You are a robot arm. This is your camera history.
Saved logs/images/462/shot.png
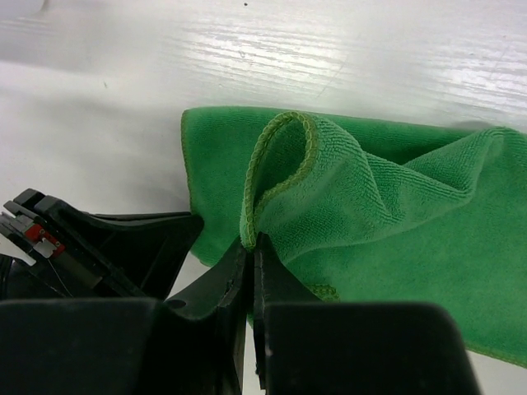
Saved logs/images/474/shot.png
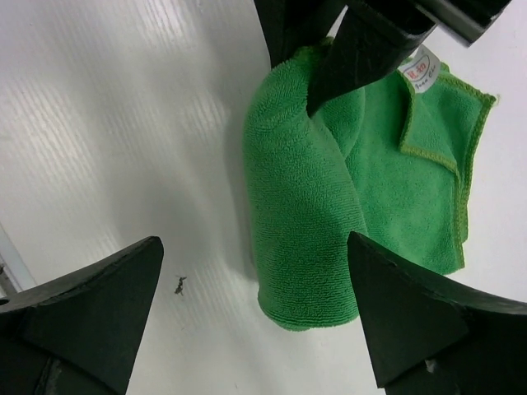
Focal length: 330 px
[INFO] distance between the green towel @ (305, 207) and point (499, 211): 0.212 metres
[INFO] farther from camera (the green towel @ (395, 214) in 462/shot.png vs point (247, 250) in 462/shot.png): the green towel @ (395, 214) in 462/shot.png
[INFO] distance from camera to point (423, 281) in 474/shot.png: 0.088 metres
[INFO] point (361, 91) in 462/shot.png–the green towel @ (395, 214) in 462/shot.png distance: 0.084 metres
